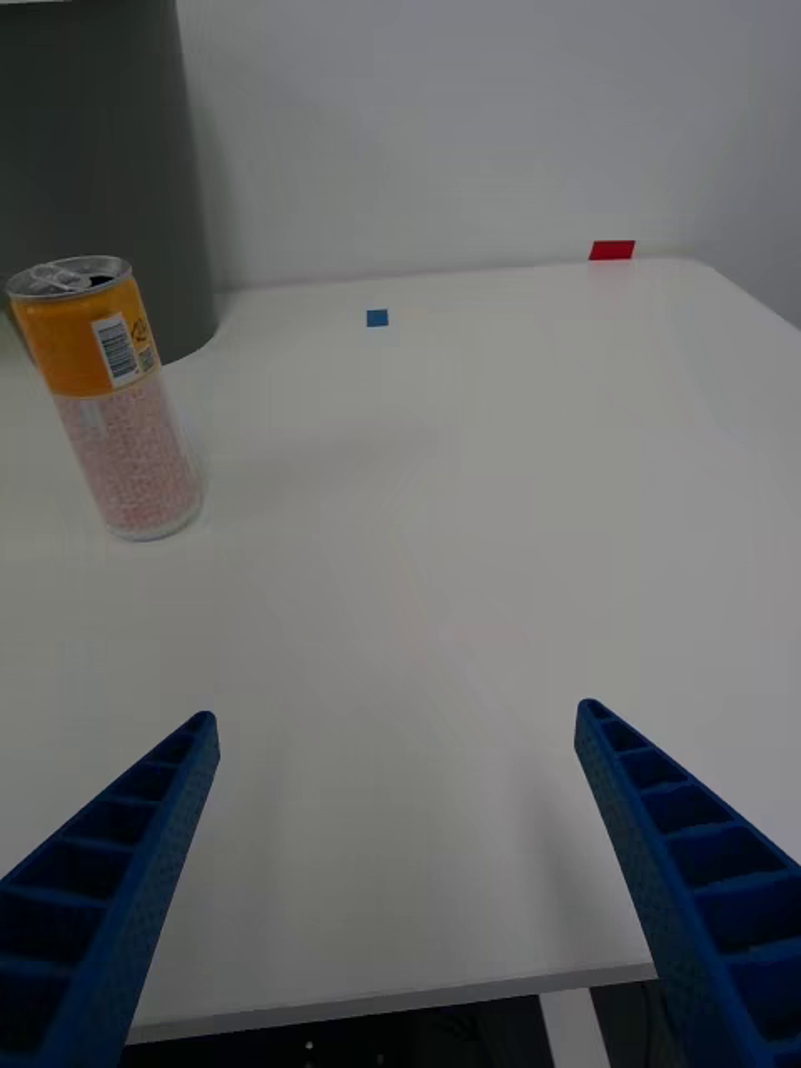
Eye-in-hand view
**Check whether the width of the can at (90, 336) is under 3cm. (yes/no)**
no

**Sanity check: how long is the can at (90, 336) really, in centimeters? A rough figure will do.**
14

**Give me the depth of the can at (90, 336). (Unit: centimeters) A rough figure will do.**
28

